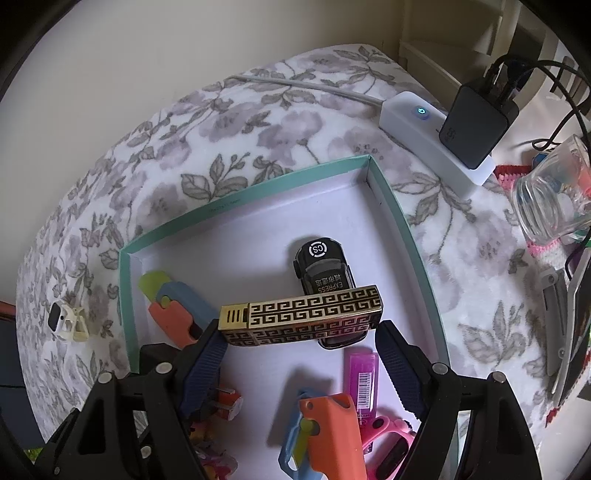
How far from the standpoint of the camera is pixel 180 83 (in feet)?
0.774

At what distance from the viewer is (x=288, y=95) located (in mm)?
214

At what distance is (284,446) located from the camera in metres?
0.117

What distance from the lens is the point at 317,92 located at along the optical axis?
0.210 metres

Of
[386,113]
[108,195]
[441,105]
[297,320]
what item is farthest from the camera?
[108,195]

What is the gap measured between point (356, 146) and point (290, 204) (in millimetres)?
84

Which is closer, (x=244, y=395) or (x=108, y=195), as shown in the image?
(x=244, y=395)

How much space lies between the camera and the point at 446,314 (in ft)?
0.459

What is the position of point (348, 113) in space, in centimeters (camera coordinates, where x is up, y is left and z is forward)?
(15.1, -5.0, 19.5)

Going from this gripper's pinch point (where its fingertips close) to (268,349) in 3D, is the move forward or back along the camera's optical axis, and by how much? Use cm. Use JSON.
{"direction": "forward", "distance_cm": 2.3}

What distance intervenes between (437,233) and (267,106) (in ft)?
0.718

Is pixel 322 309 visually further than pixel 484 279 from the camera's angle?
No

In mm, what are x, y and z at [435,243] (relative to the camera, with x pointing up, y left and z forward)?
(13, -106, 154)

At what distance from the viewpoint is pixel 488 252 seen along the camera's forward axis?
144 mm

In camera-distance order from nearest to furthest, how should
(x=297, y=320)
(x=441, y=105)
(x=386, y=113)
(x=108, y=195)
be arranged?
1. (x=297, y=320)
2. (x=386, y=113)
3. (x=441, y=105)
4. (x=108, y=195)

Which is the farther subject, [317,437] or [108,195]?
[108,195]

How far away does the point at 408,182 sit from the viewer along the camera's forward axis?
0.555ft

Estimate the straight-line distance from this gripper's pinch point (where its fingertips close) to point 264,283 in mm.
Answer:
48

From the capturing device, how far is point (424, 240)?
0.156 m

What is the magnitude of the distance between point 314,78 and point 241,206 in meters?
0.205

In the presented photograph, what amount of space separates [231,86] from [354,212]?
258mm

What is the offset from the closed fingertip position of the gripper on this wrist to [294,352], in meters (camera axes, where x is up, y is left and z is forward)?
(-0.027, 0.005, 0.020)

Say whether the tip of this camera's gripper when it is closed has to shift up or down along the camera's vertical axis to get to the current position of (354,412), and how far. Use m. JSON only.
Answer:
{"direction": "down", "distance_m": 0.051}

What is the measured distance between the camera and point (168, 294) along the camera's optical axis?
0.154m

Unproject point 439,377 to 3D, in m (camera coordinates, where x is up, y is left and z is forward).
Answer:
(-0.042, -0.049, 0.061)

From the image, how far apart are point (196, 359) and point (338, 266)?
94mm

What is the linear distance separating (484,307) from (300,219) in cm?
16.6
